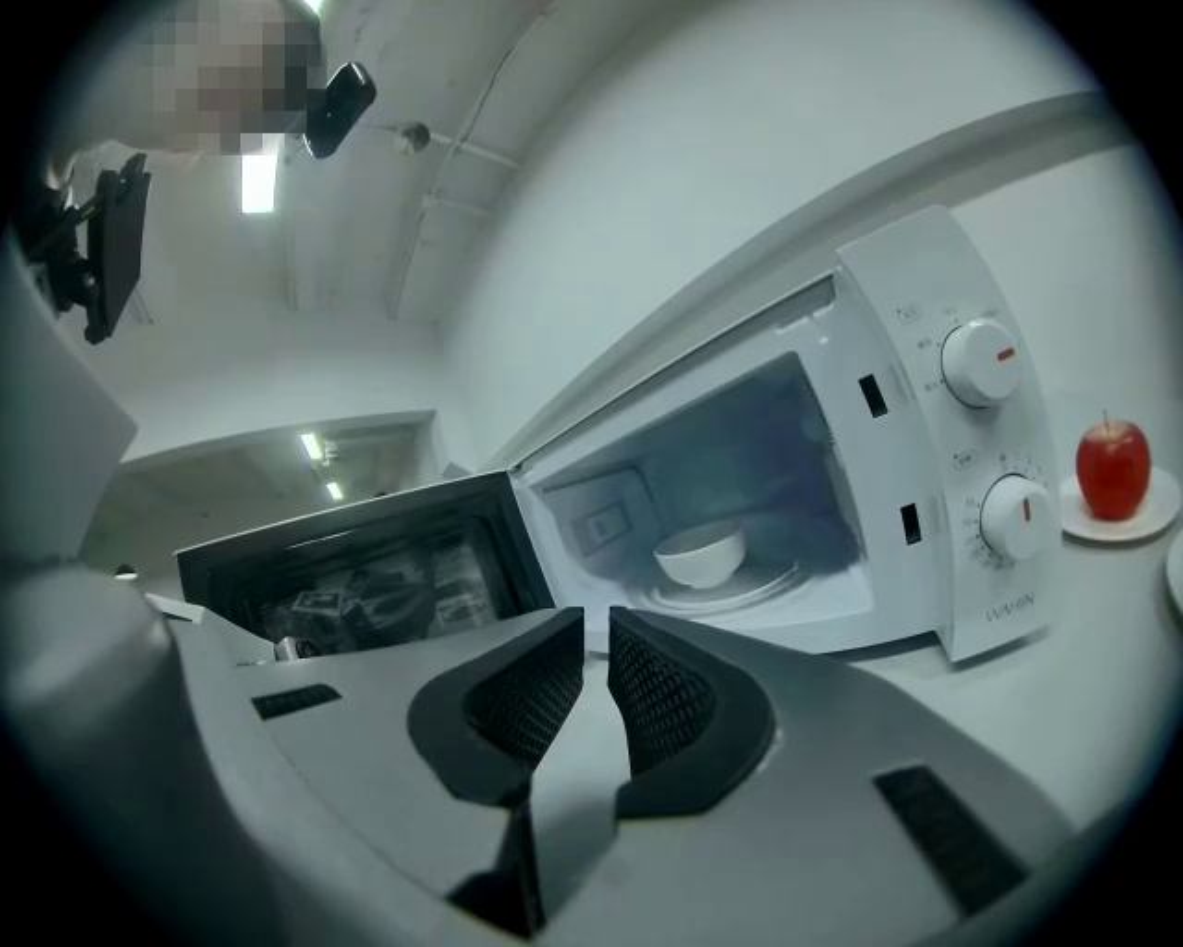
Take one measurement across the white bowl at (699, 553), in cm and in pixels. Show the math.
Actual size ≈ 8.5 cm
Edges: (663, 571), (746, 543)
Size in the image = √((746 − 663)² + (571 − 543)²) = 88 px
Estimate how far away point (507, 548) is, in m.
0.285
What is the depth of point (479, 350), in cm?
184.4
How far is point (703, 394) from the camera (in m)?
0.179
